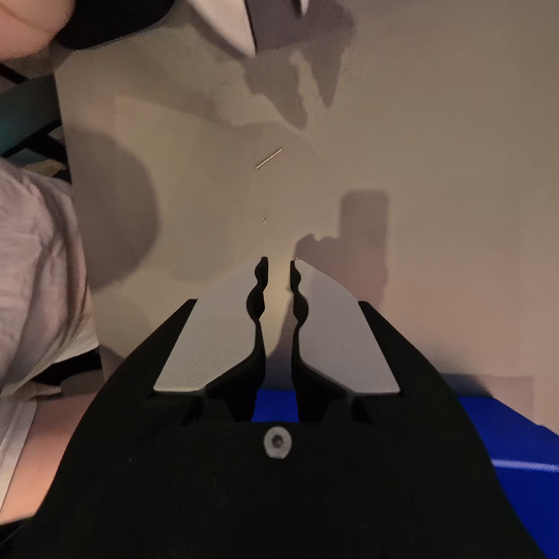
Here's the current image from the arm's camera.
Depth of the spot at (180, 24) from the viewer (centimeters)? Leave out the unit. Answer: 27.3
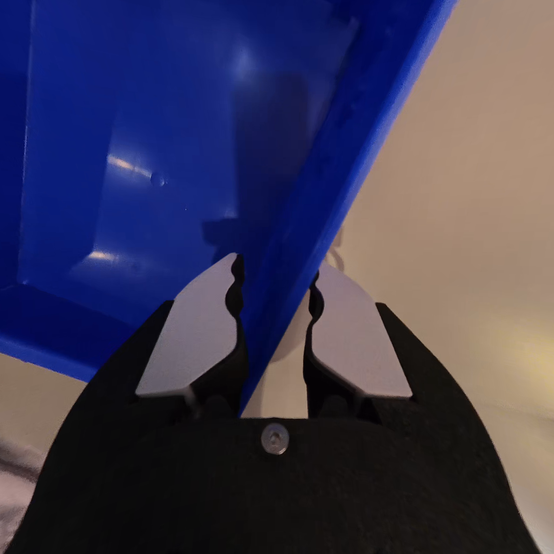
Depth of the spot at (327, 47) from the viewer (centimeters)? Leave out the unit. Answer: 13.9
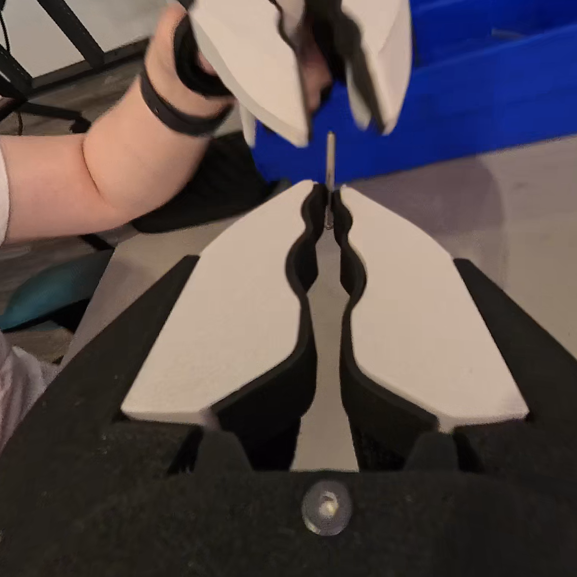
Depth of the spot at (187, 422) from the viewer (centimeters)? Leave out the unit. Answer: 6.8
